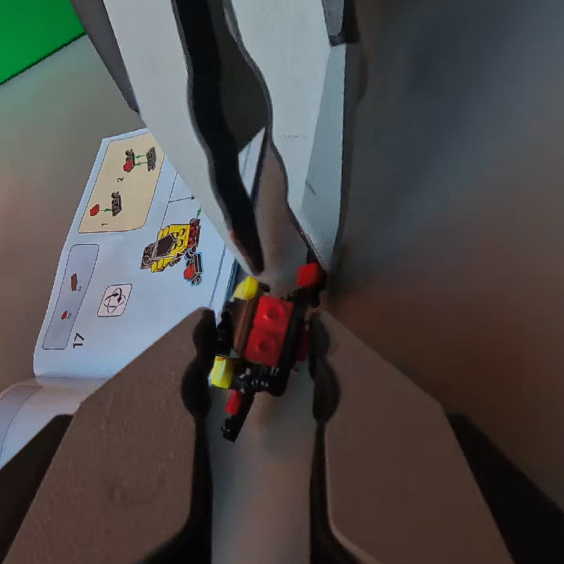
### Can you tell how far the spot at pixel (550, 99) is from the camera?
The camera is 178 mm from the spot at pixel (550, 99).

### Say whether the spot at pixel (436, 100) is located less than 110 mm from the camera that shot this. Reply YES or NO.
NO.

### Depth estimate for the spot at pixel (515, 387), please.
Approximately 140 mm.

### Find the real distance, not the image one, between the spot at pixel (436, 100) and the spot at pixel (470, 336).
It's about 93 mm.

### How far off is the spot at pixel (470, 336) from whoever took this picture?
151 mm from the camera.

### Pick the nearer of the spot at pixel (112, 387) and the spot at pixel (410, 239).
The spot at pixel (112, 387) is in front.

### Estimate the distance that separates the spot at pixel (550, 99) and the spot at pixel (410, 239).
Approximately 62 mm.

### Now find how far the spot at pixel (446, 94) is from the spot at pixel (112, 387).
Just about 162 mm.

